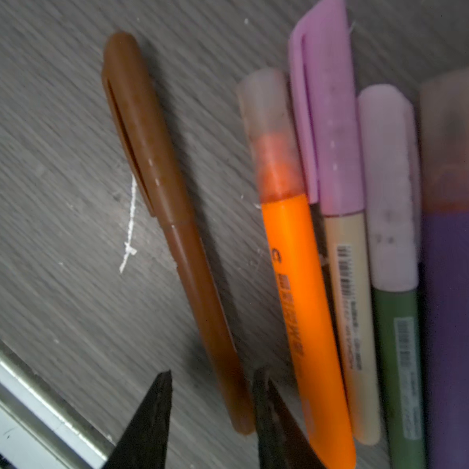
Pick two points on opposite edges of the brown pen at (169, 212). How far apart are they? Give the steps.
Actual span ≈ 13.6 cm
Endpoints: (111, 36), (243, 434)
Apparent span = √((243 − 111)² + (434 − 36)²) = 419 px
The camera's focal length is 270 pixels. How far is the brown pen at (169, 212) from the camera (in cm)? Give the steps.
Depth = focal length × actual span / apparent span = 270 × 13.6 / 419 = 8.8 cm
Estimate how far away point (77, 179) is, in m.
0.104
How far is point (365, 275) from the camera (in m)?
0.085
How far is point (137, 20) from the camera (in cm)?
9.2
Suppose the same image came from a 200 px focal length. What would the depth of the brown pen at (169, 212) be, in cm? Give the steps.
Depth = focal length × actual span / apparent span = 200 × 13.6 / 419 = 6.5 cm
